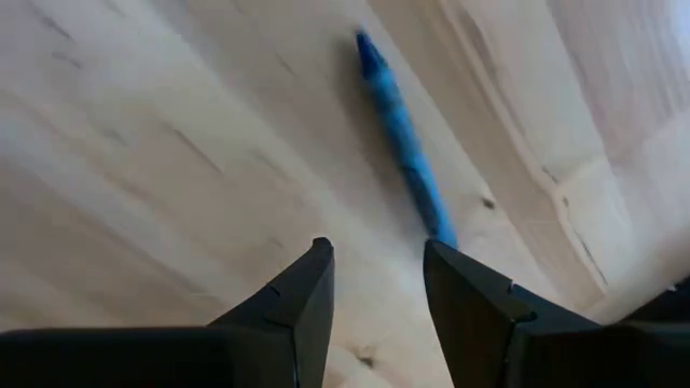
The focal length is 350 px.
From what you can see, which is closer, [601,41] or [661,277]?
[601,41]

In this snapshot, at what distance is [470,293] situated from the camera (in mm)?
73

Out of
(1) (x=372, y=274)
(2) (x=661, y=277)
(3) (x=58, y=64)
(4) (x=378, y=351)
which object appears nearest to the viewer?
(3) (x=58, y=64)

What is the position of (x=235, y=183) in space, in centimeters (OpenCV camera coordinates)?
(-3.6, -0.3, 10.9)

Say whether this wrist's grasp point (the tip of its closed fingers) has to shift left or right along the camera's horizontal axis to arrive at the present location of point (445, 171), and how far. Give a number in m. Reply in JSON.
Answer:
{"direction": "right", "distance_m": 0.023}

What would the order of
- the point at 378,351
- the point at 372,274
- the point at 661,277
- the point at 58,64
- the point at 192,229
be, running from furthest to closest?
the point at 661,277 → the point at 378,351 → the point at 372,274 → the point at 192,229 → the point at 58,64

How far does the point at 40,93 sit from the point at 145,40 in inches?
1.17

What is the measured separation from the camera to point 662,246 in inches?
6.58

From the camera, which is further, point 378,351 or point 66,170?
point 378,351

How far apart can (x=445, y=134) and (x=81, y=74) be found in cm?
10.5

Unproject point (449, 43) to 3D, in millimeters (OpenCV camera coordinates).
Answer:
(29, -45, 103)

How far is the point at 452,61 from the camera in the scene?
0.106 meters

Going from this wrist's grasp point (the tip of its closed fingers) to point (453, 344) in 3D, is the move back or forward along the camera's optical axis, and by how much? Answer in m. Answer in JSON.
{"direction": "back", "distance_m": 0.027}

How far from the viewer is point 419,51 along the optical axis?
103 millimetres

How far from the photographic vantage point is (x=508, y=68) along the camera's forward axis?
11.1cm

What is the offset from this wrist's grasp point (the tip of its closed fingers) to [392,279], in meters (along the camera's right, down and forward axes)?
(0.006, 0.016, 0.031)

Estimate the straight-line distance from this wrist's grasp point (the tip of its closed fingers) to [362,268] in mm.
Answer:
28

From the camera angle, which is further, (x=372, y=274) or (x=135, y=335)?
(x=372, y=274)

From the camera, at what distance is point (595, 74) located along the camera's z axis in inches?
4.65

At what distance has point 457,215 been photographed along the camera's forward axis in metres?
0.133

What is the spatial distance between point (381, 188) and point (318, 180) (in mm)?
22

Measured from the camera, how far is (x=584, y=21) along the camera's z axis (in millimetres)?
109

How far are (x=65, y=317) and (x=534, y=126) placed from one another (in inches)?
6.85

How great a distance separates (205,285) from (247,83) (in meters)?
0.072

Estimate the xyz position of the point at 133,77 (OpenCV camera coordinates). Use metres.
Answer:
(-0.057, -0.030, 0.090)

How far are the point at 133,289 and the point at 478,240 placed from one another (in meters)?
0.128

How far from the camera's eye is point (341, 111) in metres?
0.106
